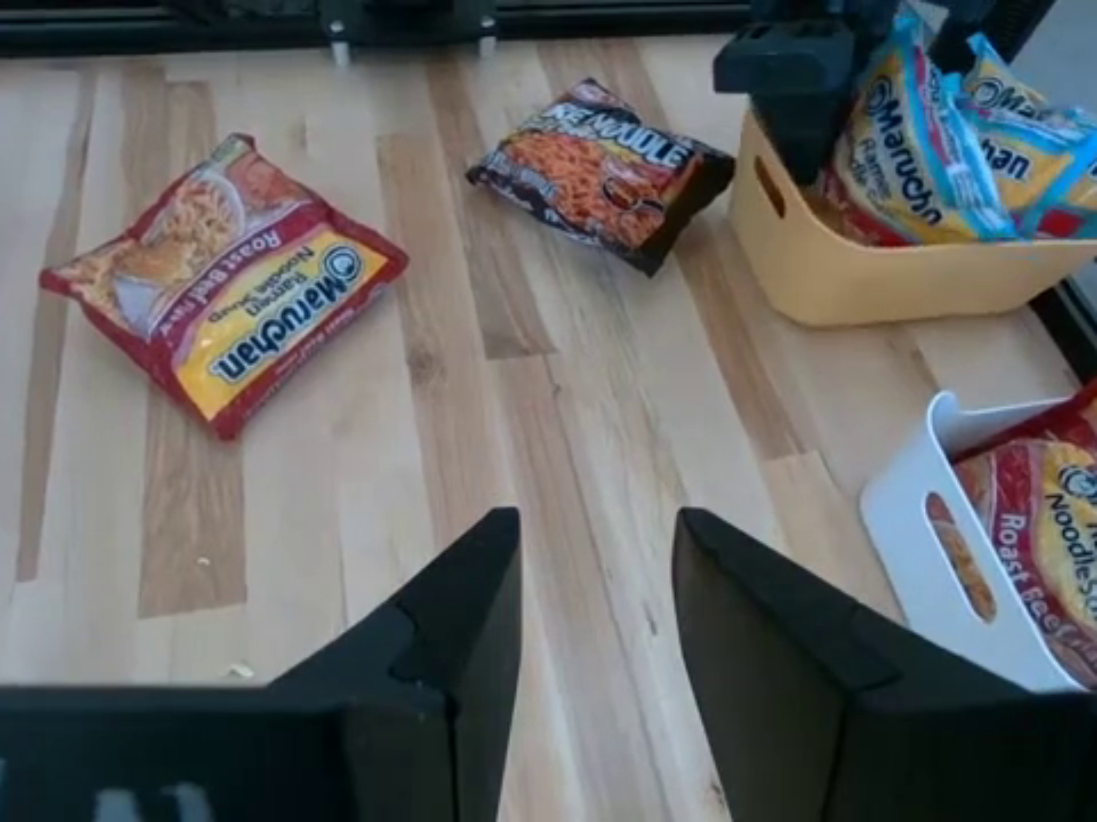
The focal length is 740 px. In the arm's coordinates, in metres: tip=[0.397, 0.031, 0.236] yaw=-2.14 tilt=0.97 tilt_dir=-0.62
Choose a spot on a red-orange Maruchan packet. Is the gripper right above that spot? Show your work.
Red-orange Maruchan packet: pixel (243, 270)
Spot straight below the gripper: (505, 789)
Error right in the image ~ -0.145 m
Error up in the image ~ 0.232 m
Image right, in the arm's axes = (cos(yaw), sin(yaw)) = (cos(-2.14), sin(-2.14)) = (-0.539, -0.842)
Image up, in the arm's axes = (-sin(yaw), cos(yaw)) = (0.842, -0.539)
Move = error right * image right + error up * image up = -0.145 * (-0.539, -0.842) + 0.232 * (0.842, -0.539) = (0.273, -0.003) m
Goal = tip + move = (0.397, 0.031) + (0.273, -0.003) = (0.670, 0.028) m
Length of the move = sqrt(0.273**2 + (-0.003)**2) = 0.273 m
Lined up (within 0.02 m)? 0.273 >= 0.02, so no
